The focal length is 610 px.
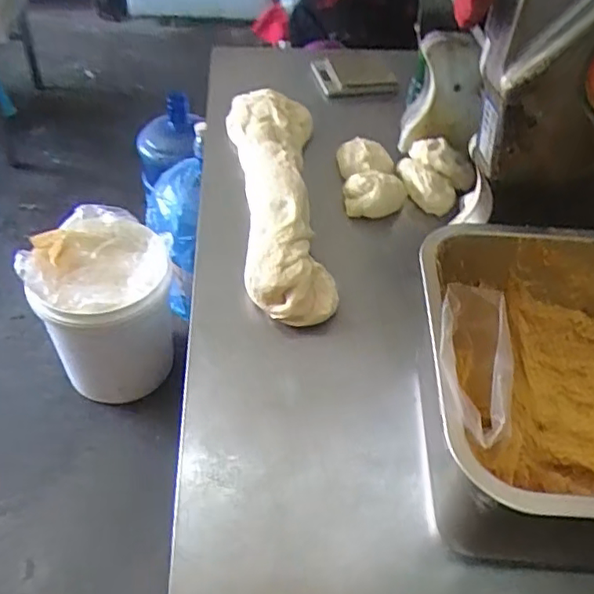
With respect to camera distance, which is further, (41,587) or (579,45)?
(41,587)

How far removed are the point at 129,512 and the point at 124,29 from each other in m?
1.732

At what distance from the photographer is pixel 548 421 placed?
0.517 m

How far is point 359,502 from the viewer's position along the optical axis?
1.682 feet

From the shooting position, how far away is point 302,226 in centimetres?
68.2

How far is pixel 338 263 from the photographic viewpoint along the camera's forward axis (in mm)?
818

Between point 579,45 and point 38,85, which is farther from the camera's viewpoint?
point 38,85

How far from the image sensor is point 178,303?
163.1 cm

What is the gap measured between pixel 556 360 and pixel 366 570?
0.831 feet

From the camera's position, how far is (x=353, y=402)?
0.590m

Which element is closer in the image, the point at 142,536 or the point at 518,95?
the point at 518,95

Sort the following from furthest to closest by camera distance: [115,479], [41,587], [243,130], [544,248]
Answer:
[115,479] → [41,587] → [243,130] → [544,248]

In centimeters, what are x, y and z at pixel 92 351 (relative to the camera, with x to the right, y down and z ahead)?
(-48.9, 13.0, 145.0)

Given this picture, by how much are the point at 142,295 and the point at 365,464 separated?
82.3cm

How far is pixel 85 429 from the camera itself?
56.95 inches

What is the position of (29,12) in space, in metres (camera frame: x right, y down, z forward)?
(-0.831, -0.884, 1.880)

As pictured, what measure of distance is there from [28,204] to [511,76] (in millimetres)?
1697

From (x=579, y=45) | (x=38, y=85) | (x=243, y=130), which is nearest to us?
(x=579, y=45)

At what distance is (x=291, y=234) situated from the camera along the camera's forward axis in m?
0.667

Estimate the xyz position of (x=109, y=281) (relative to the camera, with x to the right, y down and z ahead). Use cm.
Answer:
(-39.2, -3.2, 126.6)

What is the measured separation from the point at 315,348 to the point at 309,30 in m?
0.794

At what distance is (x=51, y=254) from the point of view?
1.252 metres

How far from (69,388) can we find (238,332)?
98.9 centimetres
